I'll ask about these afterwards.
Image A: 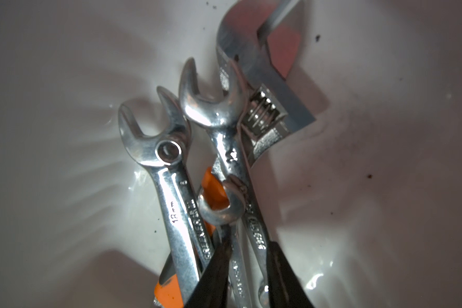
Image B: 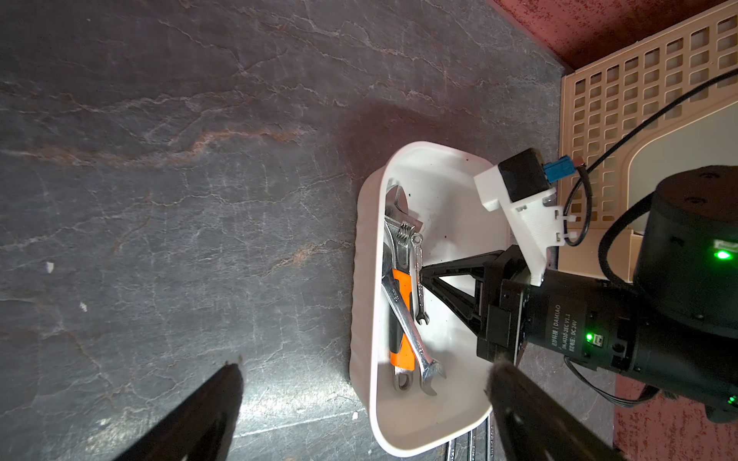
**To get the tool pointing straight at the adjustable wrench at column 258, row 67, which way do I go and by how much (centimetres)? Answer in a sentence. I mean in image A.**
The lateral and vertical move bringing the gripper in line with the adjustable wrench at column 258, row 67 is 0.5 centimeters to the right and 8.5 centimeters up.

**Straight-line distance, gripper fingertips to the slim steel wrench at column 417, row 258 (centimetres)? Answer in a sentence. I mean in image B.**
Measured from the fingertips, the slim steel wrench at column 417, row 258 is 20.2 centimeters away.

